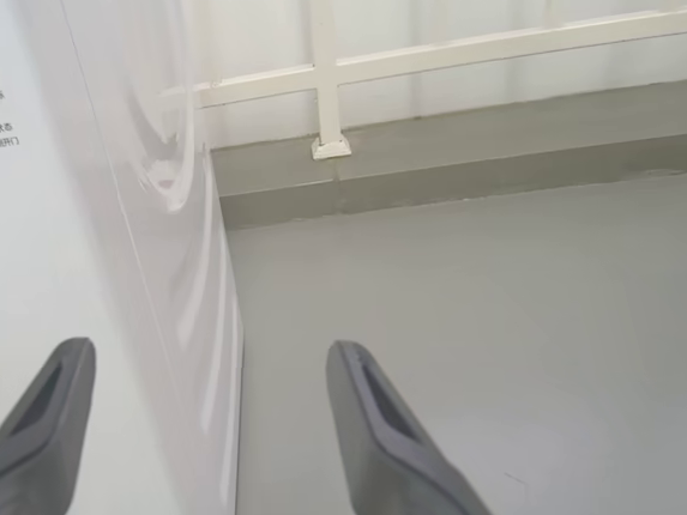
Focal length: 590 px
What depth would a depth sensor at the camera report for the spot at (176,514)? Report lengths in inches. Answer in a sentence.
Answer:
I'd say 14.8 in.
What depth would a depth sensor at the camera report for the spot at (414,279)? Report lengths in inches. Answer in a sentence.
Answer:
I'd say 37.7 in.
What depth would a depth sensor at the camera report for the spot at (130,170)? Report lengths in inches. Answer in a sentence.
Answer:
I'd say 13.2 in.
